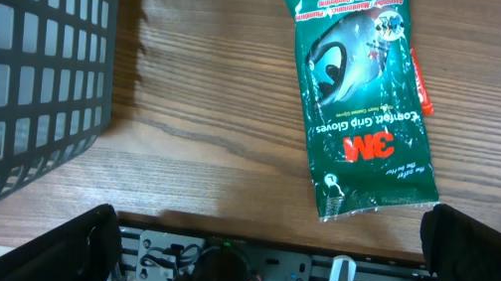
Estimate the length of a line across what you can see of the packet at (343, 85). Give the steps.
True size ≈ 13.0 cm
Opposite edges: (300, 92), (418, 74)
Size in pixels = √((418 - 300)² + (92 - 74)²) = 119 px
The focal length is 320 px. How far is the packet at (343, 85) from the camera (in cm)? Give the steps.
Depth = focal length × true size / size in pixels = 320 × 13.0 / 119 = 35.0 cm
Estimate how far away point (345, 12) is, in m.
0.343
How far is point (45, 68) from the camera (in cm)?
24.2
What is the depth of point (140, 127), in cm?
38.8
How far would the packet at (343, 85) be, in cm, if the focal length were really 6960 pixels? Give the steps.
Depth = focal length × true size / size in pixels = 6960 × 13.0 / 119 = 760.3 cm
